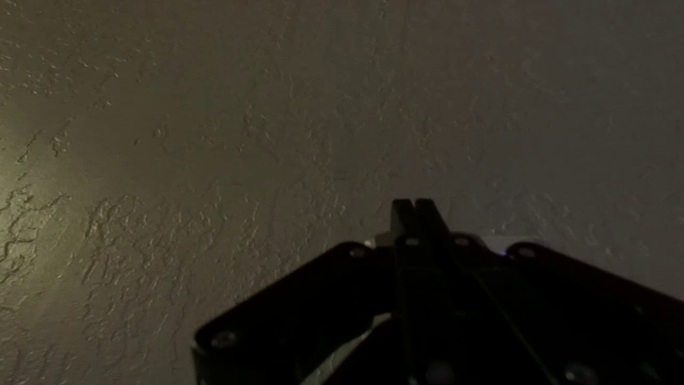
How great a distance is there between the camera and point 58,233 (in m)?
0.240

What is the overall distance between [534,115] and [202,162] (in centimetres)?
20.4

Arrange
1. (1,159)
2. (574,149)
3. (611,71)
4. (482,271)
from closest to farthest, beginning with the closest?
(482,271)
(574,149)
(611,71)
(1,159)

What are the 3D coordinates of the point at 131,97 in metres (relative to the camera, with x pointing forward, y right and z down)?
(0.303, -0.165, -0.075)

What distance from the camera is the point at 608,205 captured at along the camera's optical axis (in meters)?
0.188

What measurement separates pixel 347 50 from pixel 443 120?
0.325 ft

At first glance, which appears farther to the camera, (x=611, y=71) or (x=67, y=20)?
(x=67, y=20)

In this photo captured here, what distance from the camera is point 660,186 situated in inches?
7.42

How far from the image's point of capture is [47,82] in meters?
0.337

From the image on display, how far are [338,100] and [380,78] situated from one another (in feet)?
0.108

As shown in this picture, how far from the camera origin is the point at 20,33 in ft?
1.283

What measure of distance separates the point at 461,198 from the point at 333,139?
0.086 metres

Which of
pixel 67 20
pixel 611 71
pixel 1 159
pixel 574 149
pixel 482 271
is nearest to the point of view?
pixel 482 271

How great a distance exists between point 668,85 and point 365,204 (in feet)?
0.601

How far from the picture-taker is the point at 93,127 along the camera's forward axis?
292mm

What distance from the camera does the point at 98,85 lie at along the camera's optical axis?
0.320m

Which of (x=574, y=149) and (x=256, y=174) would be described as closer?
(x=574, y=149)

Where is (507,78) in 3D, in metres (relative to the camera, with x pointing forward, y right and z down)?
(0.245, 0.102, -0.072)

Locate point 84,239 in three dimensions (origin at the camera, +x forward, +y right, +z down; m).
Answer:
(0.233, -0.154, 0.027)

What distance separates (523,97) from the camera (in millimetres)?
234

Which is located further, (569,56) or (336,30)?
(336,30)

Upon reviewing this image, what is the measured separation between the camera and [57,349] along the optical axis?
197 mm

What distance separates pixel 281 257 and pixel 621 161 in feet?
0.593
